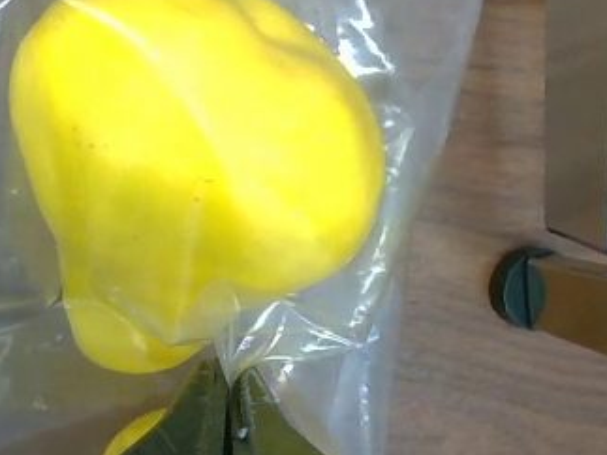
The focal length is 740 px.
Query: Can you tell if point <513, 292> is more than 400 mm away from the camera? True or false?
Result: False.
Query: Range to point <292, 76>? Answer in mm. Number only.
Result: 135
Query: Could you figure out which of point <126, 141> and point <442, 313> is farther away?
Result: point <442, 313>
